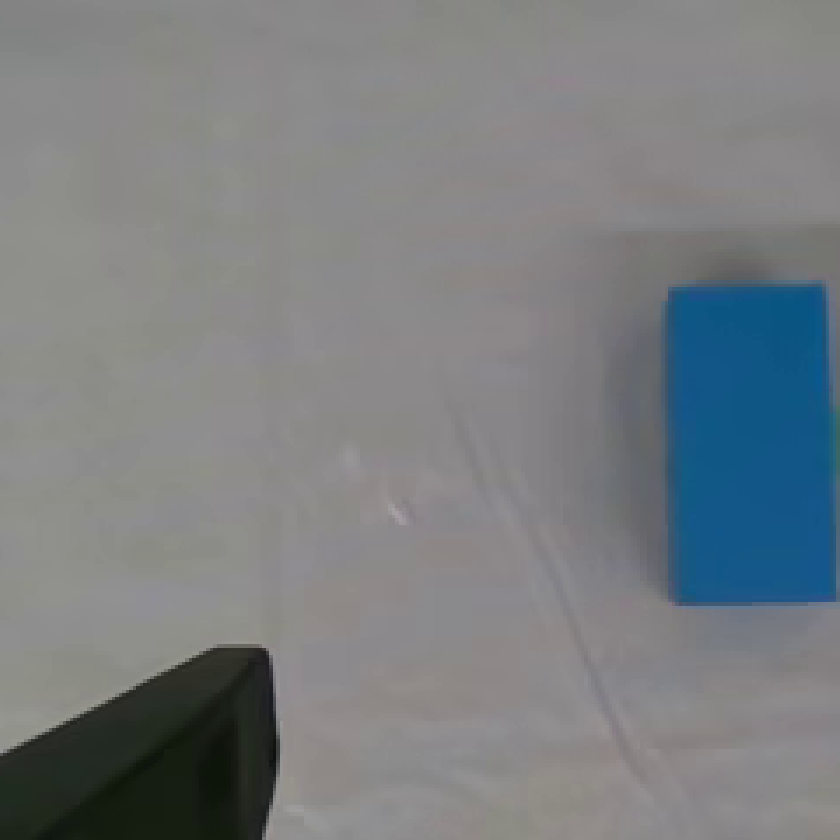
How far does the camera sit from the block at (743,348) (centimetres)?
Roughly 34.1 cm.

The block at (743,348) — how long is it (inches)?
It comes to about 3.1 in.

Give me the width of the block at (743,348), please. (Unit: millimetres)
Best guess: 40 mm.

